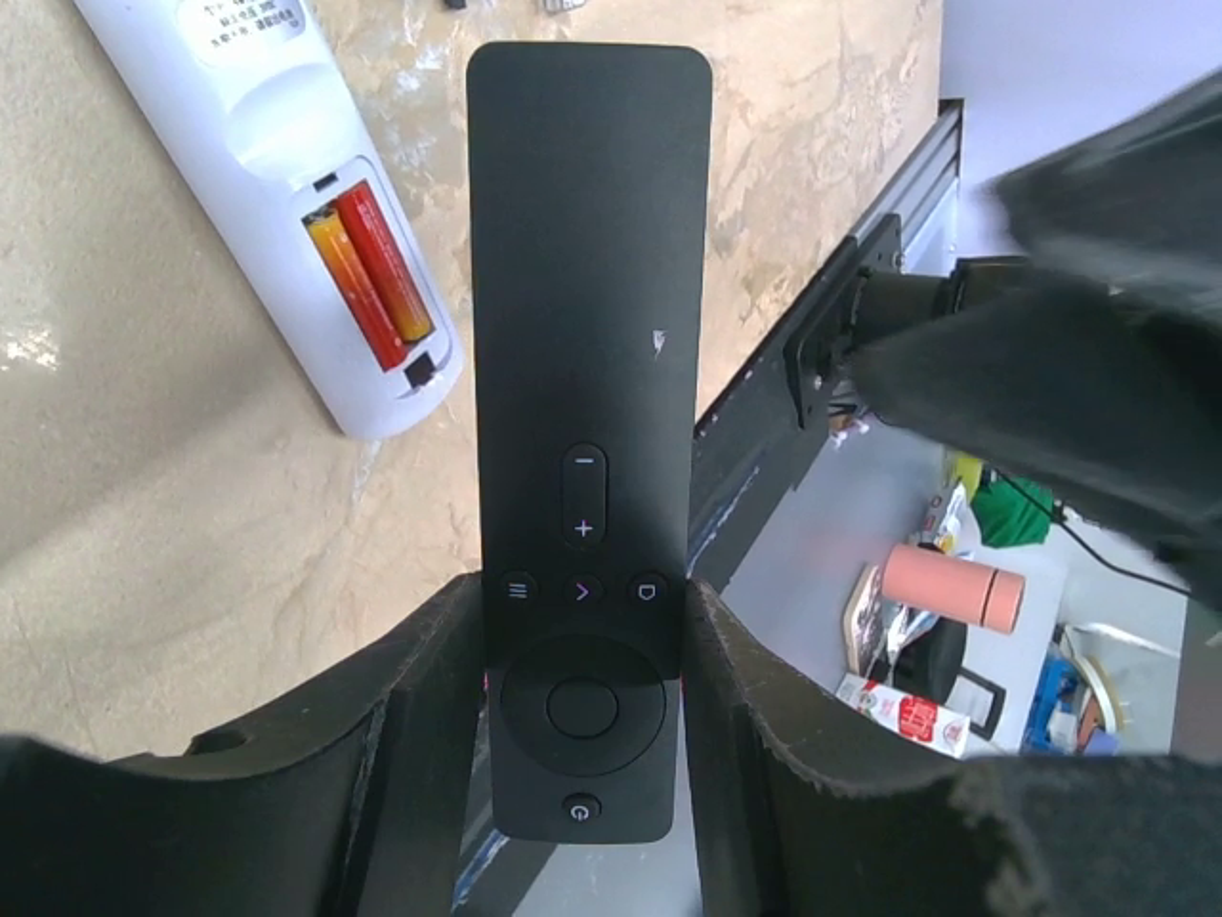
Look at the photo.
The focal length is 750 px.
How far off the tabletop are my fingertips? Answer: To bring its tips level with the tabletop, the hand must descend 105 mm.
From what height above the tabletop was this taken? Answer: The camera is 188 mm above the tabletop.
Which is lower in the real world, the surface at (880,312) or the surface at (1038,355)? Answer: Of the surface at (880,312) and the surface at (1038,355), the surface at (880,312) is lower.
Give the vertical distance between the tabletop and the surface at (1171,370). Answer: Relative to the tabletop, the height of the surface at (1171,370) is 194 mm.
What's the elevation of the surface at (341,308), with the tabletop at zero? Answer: The surface at (341,308) is 19 mm above the tabletop.
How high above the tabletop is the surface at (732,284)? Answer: Relative to the tabletop, the height of the surface at (732,284) is 0 mm.
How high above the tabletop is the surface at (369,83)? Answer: Relative to the tabletop, the height of the surface at (369,83) is 0 mm.
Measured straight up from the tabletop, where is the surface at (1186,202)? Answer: Relative to the tabletop, the height of the surface at (1186,202) is 188 mm.
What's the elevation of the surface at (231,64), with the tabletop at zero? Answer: Relative to the tabletop, the height of the surface at (231,64) is 23 mm.
